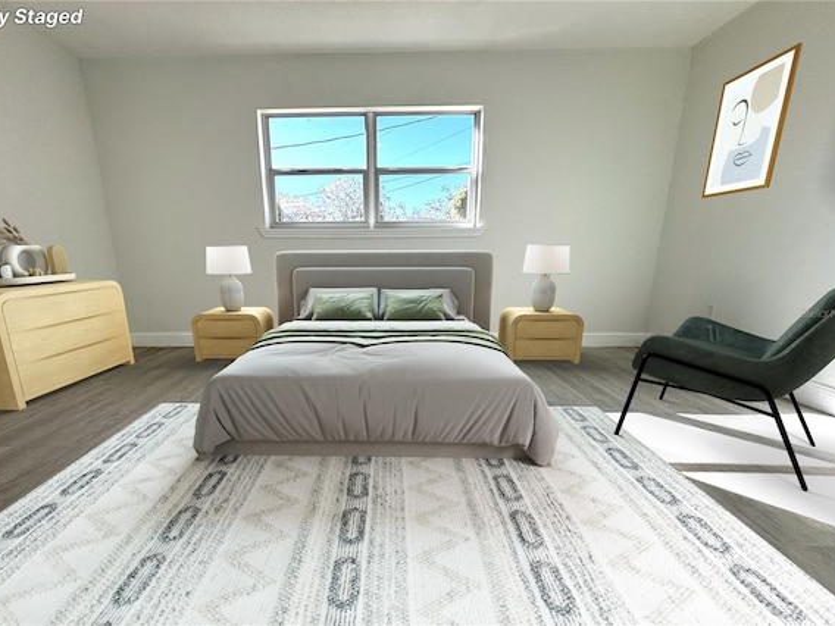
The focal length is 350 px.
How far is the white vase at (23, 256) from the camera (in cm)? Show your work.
Endpoints: (0, 260), (46, 260)
Actual size ≈ 38.6 cm
Apparent size = 46 - 0 = 46 px
Distance from the camera = focal length * actual size / apparent size = 350 * 38.6 / 46 = 293.7 cm
